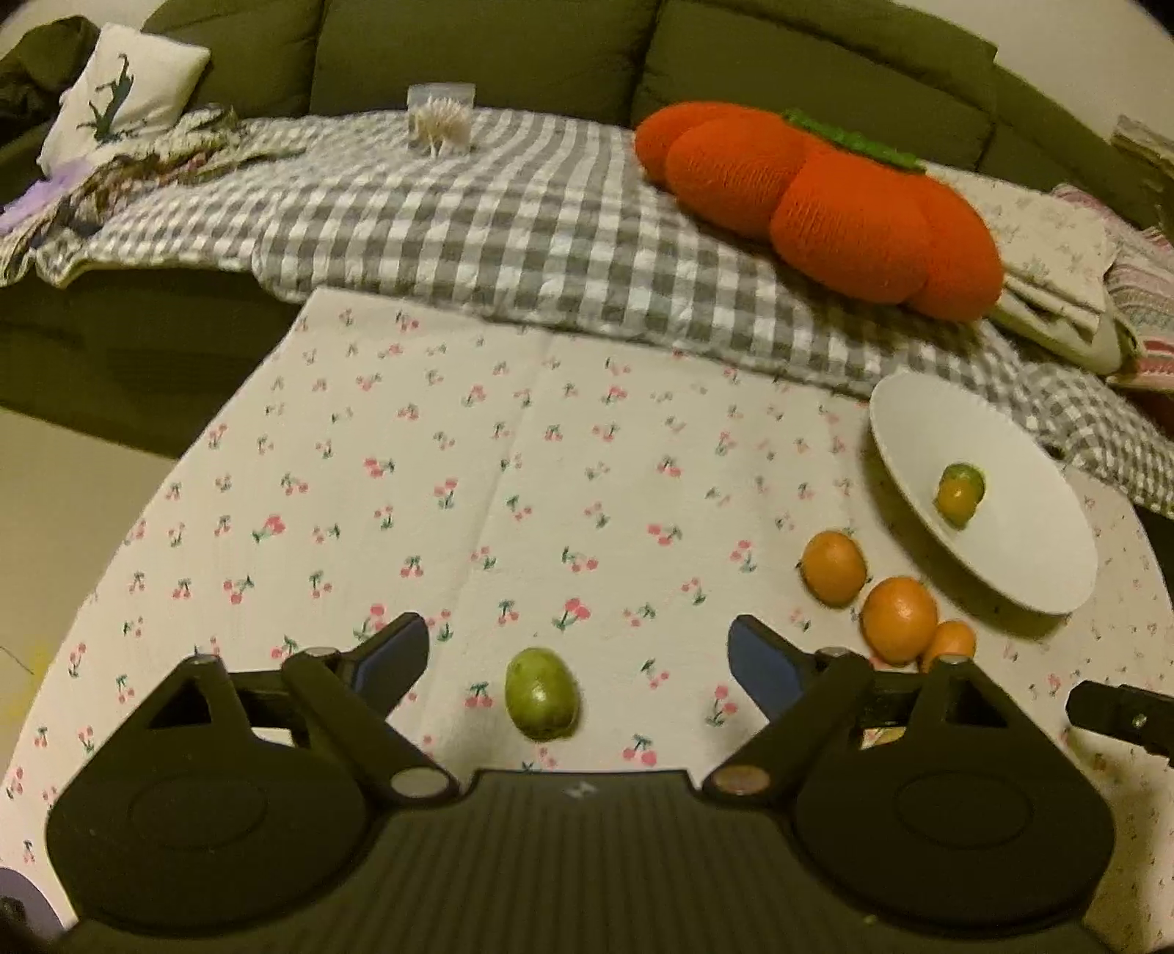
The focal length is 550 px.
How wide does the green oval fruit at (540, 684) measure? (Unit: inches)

1.1 inches

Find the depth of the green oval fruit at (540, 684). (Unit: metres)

0.192 metres

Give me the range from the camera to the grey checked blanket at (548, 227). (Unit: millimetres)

369 millimetres

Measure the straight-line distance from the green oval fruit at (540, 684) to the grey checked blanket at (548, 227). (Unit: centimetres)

32.0 centimetres

